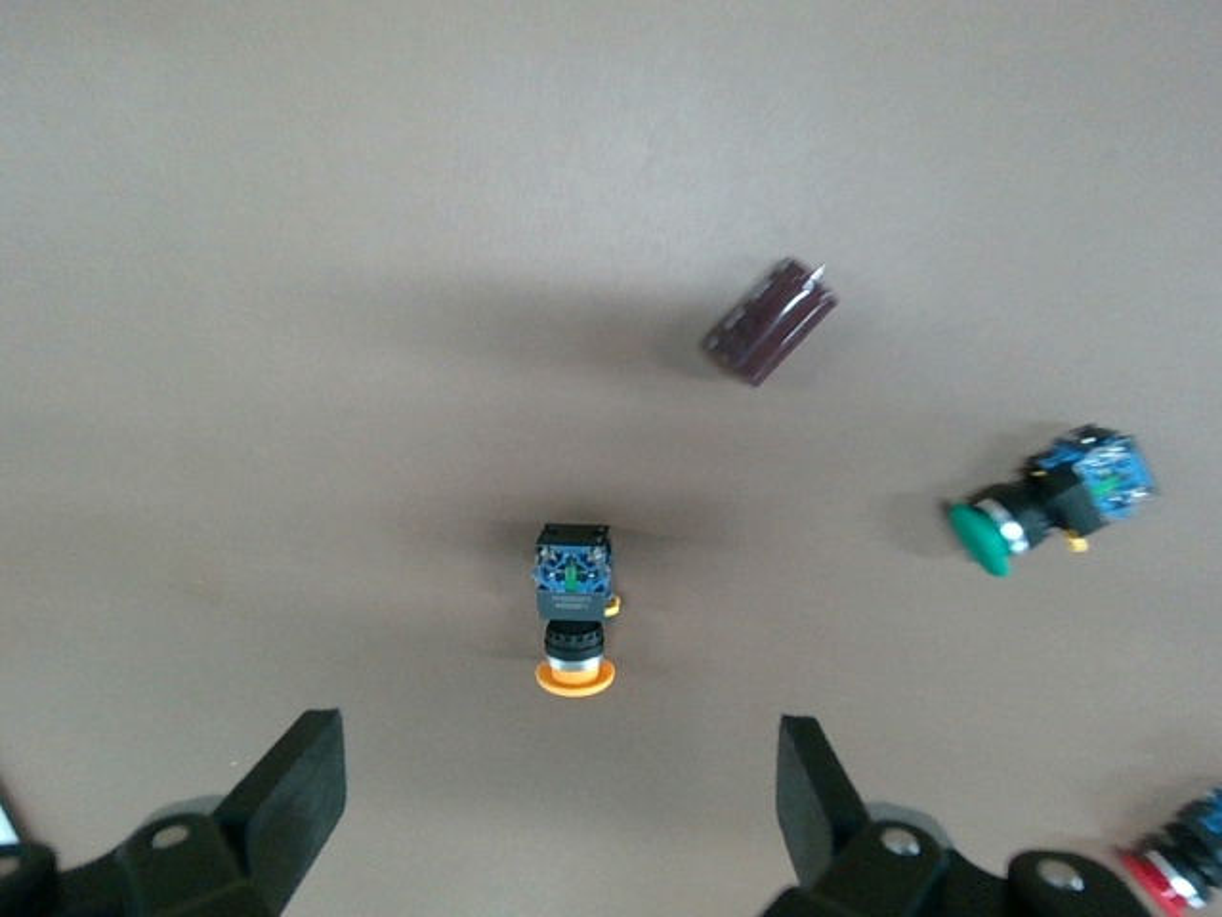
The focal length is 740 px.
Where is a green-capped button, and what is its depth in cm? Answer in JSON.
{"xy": [1047, 501], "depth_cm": 32.7}
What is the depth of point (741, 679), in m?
0.39
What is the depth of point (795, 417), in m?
0.35
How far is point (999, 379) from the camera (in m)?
0.34
